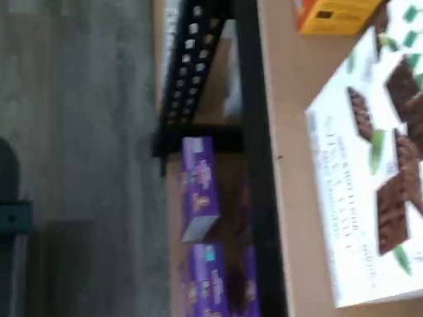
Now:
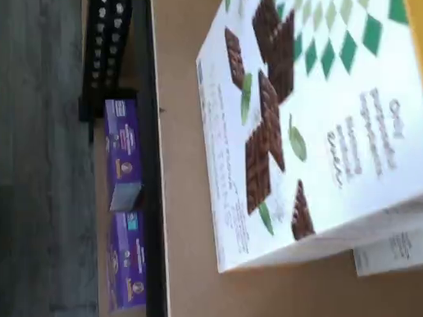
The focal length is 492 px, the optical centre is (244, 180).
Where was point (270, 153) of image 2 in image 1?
[408, 202]
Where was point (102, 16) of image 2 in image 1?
[185, 61]
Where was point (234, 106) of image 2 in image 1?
[361, 157]
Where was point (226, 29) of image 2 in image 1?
[349, 88]
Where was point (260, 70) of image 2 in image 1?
[395, 128]
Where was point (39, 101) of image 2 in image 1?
[116, 138]
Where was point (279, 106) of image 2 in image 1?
[420, 161]
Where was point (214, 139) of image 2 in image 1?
[331, 184]
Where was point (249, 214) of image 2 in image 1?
[381, 255]
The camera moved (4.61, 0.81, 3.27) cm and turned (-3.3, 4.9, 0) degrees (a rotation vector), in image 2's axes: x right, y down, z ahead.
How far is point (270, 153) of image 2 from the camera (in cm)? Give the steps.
Same point in image 1: (408, 202)
Lens distortion: small
Corrected for the turn = (408, 202) rotated by (3.3, -4.9, 0) degrees = (362, 173)
Disparity in x = 362 - 270 = 92 px
Pixels from centre = 362 - 244 = 118 px
Depth = (focal length * move right - pixels from centre * move ahead) / disparity = (492 * 4.61 - 118 * 3.27) / 92 = (2268.12 - 385.86) / 92 = 1882.26 / 92 = 20.5 cm
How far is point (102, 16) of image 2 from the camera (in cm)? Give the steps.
Same point in image 1: (185, 61)
Lens distortion: small
Corrected for the turn = (185, 61) rotated by (3.3, -4.9, 0) degrees = (140, 29)
Disparity in x = 140 - 102 = 38 px
Pixels from centre = 140 - 244 = -104 px
Depth = (focal length * move right - pixels from centre * move ahead) / disparity = (492 * 4.61 - (-104) * 3.27) / 38 = (2268.12 - (-340.08)) / 38 = 2608.2 / 38 = 68.6 cm
